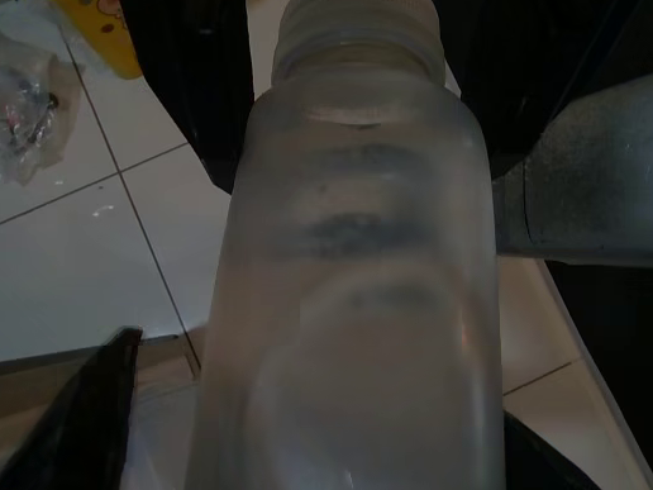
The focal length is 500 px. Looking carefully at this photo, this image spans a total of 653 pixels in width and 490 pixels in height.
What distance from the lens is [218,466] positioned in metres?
0.07

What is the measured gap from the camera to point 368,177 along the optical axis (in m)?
0.07

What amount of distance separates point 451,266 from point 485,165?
2.0cm

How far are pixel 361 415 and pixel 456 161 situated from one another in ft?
0.13

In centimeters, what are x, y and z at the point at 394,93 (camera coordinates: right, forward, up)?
(1.1, 8.0, 2.4)

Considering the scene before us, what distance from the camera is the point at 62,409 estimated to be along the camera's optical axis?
0.235 ft

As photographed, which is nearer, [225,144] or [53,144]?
[225,144]

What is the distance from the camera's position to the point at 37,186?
2.547ft

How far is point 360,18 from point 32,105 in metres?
0.80

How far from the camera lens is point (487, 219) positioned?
0.277 ft

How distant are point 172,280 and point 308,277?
0.75 m

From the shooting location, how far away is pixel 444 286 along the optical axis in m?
0.07

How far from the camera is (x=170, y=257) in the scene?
0.78 metres

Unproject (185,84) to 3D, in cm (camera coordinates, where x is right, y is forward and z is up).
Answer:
(-2.1, 7.4, 2.4)

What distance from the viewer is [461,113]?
81 mm

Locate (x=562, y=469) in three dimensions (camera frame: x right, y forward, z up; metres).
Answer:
(0.031, 0.067, -0.030)

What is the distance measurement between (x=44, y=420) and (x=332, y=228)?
5.0cm

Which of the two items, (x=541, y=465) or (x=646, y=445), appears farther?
(x=646, y=445)

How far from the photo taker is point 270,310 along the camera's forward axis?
72 mm

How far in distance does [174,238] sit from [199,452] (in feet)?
2.44
